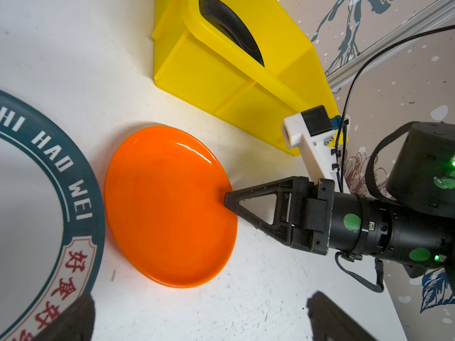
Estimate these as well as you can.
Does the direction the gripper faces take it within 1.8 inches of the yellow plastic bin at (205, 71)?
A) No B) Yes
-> A
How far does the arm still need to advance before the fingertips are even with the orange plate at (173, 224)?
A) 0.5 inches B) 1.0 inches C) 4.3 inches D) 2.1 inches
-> C
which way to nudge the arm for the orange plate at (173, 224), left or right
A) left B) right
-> A
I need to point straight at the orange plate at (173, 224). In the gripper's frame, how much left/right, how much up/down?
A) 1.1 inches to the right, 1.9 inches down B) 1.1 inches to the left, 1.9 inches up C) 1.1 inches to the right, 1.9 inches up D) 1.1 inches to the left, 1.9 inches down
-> D
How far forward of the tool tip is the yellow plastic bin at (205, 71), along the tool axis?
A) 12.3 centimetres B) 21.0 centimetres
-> B
